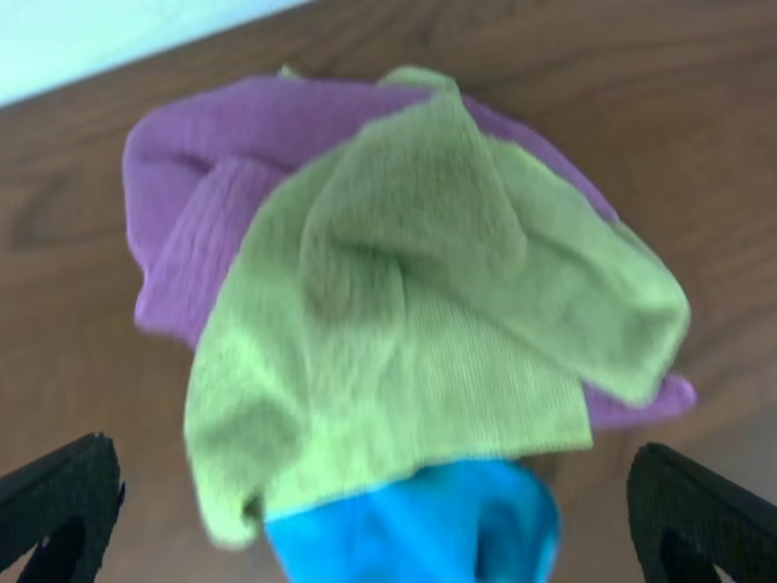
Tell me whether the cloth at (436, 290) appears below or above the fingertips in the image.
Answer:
above
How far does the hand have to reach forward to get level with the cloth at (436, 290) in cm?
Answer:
13.3 cm
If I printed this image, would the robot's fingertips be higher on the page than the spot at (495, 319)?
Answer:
no
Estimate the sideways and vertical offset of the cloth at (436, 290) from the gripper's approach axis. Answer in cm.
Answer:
2.8 cm right; 2.3 cm down
